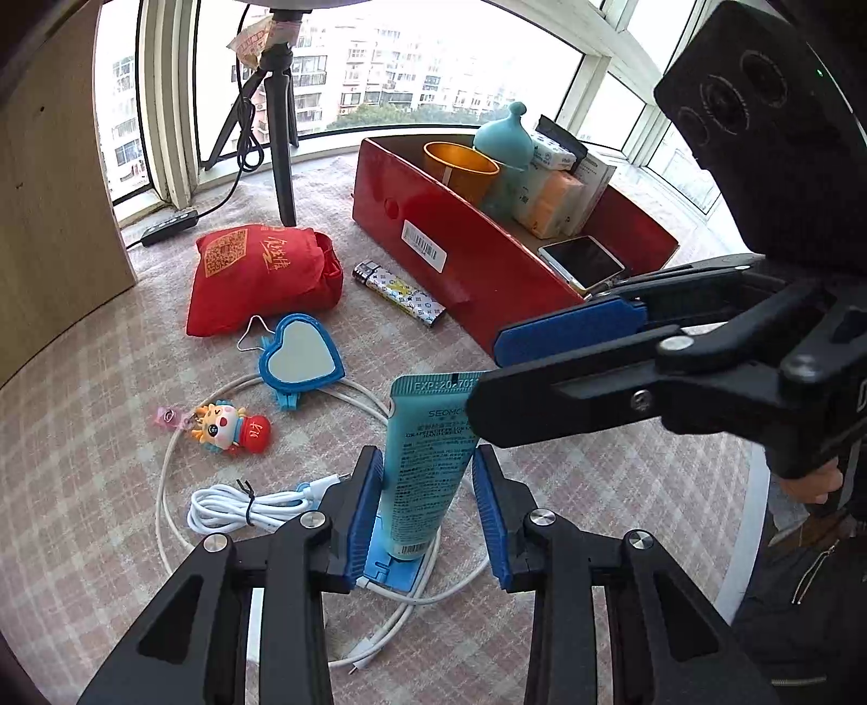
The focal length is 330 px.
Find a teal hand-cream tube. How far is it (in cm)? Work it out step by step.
Pixel: (426, 461)
Edge pixels: (384, 460), (465, 468)
Span in pixels = √((465 - 384)² + (468 - 460)²) = 81 px
Physical span ≈ 2.9 cm
Distance from the camera = focal length × physical span / span in pixels = 330 × 2.9 / 81 = 11.8 cm
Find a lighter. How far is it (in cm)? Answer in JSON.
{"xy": [399, 296], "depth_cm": 25.1}
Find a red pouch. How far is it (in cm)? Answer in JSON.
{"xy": [260, 271], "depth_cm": 19.6}
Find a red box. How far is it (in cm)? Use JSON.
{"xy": [461, 255], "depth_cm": 22.2}
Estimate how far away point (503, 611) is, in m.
0.151
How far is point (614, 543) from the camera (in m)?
0.069
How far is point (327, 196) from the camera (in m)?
0.331
